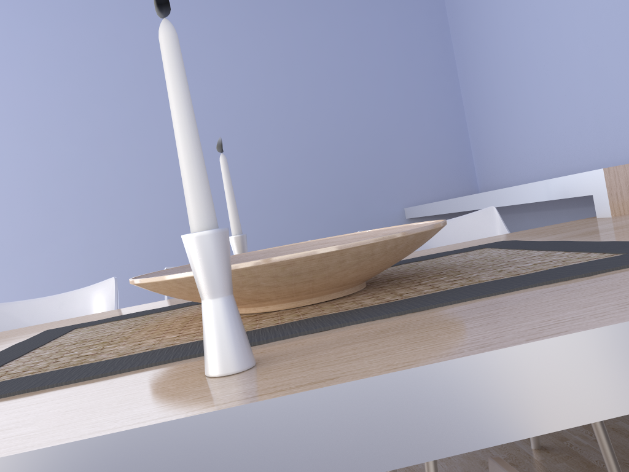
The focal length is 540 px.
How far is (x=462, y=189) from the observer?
3.19 meters

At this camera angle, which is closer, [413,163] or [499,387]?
[499,387]

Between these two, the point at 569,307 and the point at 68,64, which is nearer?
the point at 569,307

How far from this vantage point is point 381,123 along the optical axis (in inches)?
124

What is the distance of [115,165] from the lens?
2983 millimetres

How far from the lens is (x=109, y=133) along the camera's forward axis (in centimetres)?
298

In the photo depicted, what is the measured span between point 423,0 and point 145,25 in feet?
5.20

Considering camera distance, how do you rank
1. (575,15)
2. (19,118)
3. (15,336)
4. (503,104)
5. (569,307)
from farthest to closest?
(19,118), (503,104), (575,15), (15,336), (569,307)

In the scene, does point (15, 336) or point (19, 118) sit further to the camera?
point (19, 118)

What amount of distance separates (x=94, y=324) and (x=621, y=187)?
125 centimetres

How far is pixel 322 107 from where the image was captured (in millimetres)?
3104

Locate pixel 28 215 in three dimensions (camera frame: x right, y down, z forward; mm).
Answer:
(-1541, -111, 2936)

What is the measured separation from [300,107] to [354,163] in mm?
438

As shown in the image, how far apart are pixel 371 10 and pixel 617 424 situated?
7.97 feet

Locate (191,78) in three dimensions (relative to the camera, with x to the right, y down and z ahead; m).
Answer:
(-0.68, -0.87, 3.03)

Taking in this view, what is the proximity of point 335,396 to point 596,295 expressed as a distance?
28 centimetres

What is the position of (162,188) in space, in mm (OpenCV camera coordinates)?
(-840, -263, 3011)

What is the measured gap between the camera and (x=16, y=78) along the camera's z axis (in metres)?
2.93

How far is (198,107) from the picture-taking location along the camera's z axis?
3033mm

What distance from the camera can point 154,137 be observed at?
118 inches

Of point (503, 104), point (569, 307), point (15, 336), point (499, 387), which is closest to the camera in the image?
point (499, 387)

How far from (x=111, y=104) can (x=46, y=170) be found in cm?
50

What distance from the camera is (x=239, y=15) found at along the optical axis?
306cm
